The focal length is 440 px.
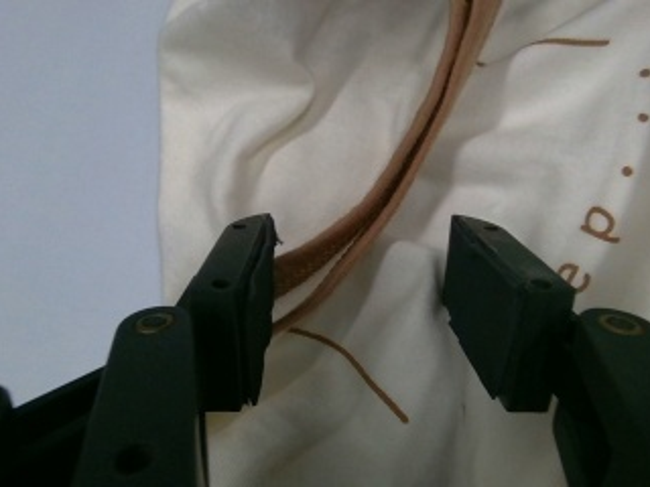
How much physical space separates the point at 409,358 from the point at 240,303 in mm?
45

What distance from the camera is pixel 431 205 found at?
0.12 metres

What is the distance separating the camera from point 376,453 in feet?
0.32

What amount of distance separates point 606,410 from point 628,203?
0.06 m

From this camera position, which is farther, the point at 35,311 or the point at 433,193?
the point at 35,311

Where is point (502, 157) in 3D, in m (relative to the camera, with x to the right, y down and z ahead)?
(0.045, -0.022, 0.111)

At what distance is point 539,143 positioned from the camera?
4.33 inches

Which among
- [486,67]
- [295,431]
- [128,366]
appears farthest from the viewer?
[486,67]

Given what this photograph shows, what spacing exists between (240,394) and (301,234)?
0.170ft

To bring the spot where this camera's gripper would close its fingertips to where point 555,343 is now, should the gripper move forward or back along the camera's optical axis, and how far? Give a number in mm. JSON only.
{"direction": "back", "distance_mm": 41}

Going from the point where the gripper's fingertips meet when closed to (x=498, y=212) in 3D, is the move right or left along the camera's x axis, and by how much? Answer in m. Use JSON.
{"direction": "right", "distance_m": 0.032}

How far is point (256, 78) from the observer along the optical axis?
12.8cm

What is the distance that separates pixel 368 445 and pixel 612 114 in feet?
0.33

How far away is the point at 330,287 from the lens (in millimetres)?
104

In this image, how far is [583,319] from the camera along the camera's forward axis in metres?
0.07

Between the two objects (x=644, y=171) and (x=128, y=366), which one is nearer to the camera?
(x=128, y=366)

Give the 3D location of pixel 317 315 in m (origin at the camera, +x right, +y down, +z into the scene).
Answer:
(-0.002, 0.018, 0.109)

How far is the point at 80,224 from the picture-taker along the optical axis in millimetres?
149

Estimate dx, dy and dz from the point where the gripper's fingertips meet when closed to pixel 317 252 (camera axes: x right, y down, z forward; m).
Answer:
(-0.012, -0.005, -0.008)

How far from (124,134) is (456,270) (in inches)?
4.83

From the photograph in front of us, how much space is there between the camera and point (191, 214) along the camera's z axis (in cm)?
12.3

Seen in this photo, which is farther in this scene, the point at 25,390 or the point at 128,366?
the point at 25,390

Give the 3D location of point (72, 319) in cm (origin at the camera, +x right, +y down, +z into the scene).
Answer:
(-8.1, 2.4, 14.0)

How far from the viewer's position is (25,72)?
17.4cm

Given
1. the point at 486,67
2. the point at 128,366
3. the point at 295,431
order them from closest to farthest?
the point at 128,366 < the point at 295,431 < the point at 486,67

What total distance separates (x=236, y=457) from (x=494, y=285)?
0.07 m

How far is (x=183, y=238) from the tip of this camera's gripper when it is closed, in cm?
5.1
